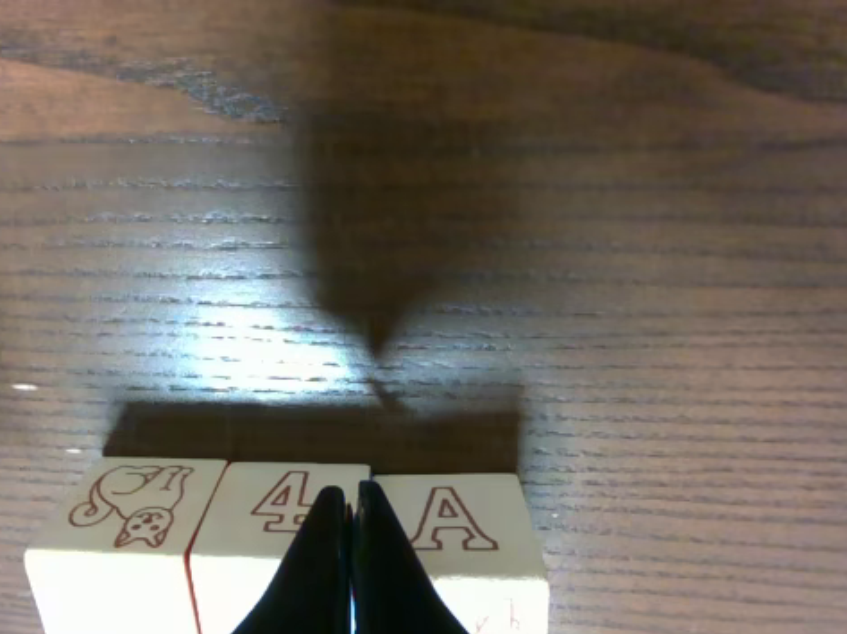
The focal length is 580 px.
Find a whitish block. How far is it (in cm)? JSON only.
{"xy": [104, 561], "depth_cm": 10.1}
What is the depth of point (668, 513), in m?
0.120
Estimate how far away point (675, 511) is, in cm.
11.9
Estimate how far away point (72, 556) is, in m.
0.101
